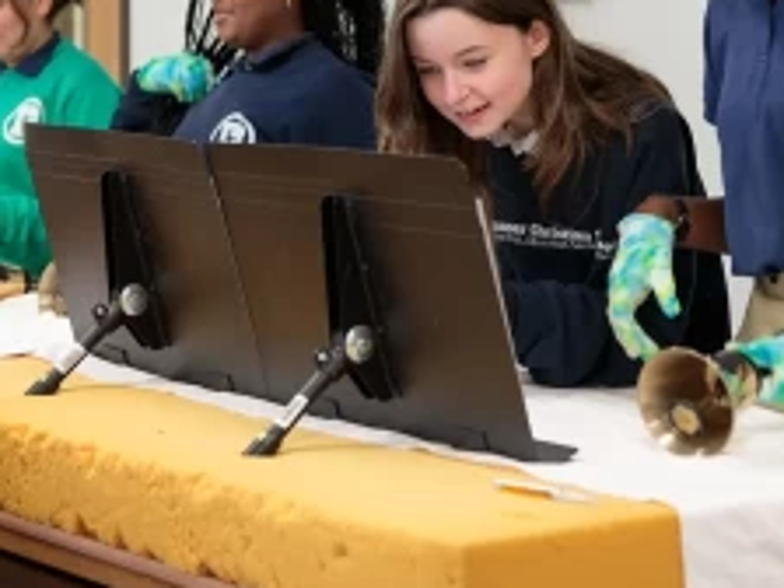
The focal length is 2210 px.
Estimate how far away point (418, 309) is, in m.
2.08
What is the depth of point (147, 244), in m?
2.40
